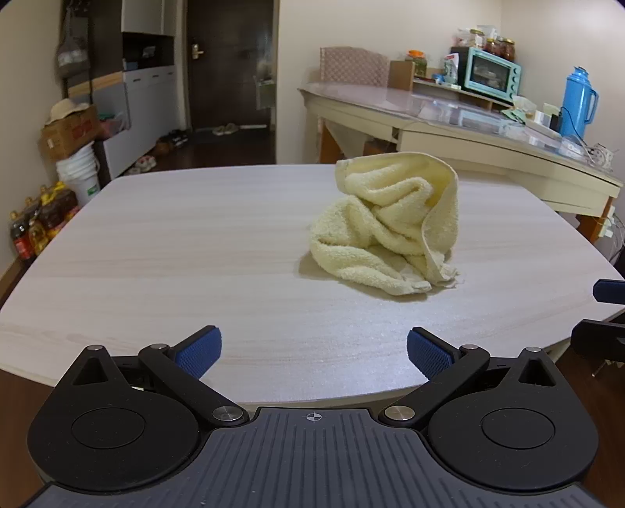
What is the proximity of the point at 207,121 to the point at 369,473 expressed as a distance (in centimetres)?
367.7

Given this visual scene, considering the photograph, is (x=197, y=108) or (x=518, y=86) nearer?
(x=518, y=86)

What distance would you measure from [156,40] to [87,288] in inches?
130.43

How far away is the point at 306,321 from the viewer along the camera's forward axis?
20.5cm

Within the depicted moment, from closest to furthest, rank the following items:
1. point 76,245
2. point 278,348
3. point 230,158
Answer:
point 278,348
point 76,245
point 230,158

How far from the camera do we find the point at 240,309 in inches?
8.30

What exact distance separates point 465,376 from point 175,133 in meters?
3.349

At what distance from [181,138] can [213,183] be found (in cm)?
282.2

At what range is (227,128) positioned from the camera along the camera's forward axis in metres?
3.004

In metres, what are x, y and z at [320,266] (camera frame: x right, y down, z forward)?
(0.007, 0.008, 0.253)

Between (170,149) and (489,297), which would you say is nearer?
(489,297)

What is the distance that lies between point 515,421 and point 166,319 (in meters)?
0.215

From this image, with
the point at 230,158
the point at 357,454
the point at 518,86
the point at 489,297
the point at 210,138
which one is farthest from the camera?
the point at 210,138

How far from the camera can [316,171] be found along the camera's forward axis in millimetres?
439

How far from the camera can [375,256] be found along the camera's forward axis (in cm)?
25.0

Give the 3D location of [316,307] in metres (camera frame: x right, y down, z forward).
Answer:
(0.003, 0.037, 0.216)

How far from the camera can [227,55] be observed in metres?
2.626

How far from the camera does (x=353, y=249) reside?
0.806ft

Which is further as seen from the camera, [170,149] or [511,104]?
[170,149]

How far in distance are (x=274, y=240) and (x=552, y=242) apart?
38.4 cm

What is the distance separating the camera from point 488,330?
0.654 feet

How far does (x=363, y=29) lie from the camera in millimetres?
1414

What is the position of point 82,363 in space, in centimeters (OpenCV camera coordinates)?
(-7.5, 3.4, 6.9)
